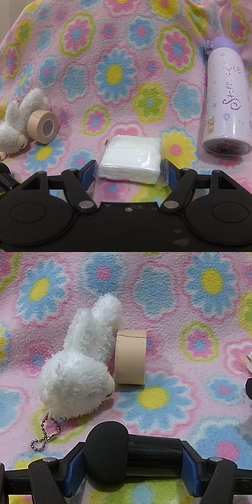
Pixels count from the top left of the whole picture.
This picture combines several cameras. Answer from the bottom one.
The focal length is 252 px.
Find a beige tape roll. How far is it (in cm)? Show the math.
Location: (130, 362)
Edge pixels: (129, 384), (131, 329)
Span in pixels = √((131 − 129)² + (384 − 329)²) = 55 px
Physical span ≈ 4.6 cm
Depth = focal length × physical span ÷ span in pixels = 252 × 4.6 ÷ 55 = 21.1 cm
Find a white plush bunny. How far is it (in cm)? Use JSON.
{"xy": [78, 376], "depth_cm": 16.4}
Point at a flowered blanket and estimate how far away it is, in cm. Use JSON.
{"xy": [206, 281], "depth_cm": 25.5}
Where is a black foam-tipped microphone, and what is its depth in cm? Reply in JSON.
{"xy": [107, 457], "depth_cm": 12.7}
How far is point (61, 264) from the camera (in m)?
0.24
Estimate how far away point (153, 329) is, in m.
0.26
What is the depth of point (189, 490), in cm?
11.3
